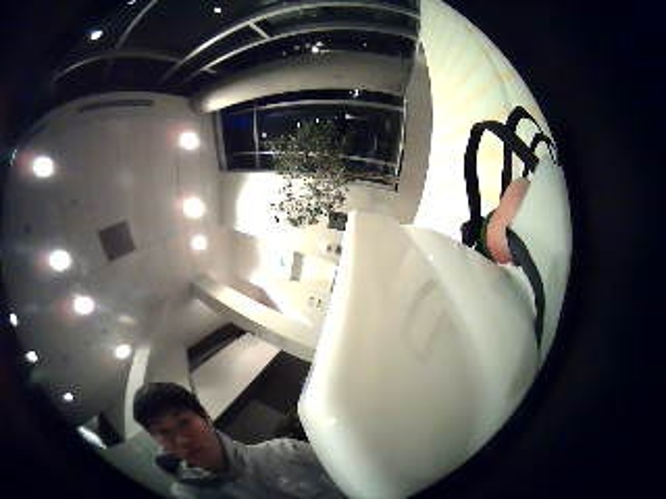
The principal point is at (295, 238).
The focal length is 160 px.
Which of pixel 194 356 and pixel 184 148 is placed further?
pixel 194 356

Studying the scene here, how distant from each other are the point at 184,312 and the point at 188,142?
418.6 cm

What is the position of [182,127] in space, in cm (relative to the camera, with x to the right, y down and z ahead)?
(-224.8, -220.8, 235.1)

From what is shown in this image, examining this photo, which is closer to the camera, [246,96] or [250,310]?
[246,96]

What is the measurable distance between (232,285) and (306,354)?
357.4cm

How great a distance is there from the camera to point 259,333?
115.24 inches

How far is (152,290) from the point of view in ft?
8.806

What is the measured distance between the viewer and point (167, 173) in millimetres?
2468

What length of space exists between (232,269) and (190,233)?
2.006 meters

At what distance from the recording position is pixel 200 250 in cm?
373.9

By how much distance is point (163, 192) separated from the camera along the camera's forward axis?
2.515m

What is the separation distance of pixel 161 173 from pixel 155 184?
23.3 centimetres

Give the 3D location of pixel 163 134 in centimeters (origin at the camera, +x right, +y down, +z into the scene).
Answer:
(-244.1, -194.1, 207.5)

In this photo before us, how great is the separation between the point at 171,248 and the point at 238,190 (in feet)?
6.626

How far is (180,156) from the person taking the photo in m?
2.578

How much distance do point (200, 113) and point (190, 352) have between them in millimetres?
6556

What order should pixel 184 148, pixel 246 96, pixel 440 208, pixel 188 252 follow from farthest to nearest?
pixel 188 252 → pixel 184 148 → pixel 246 96 → pixel 440 208

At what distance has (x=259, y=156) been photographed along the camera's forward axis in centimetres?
337.8

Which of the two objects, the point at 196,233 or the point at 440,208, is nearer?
the point at 440,208

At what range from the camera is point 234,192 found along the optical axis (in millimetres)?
3650

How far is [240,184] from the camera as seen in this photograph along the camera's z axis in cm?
349.9

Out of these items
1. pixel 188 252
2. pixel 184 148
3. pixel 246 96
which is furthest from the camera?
pixel 188 252

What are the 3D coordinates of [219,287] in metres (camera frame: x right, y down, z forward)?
(-1.843, 1.210, 3.610)
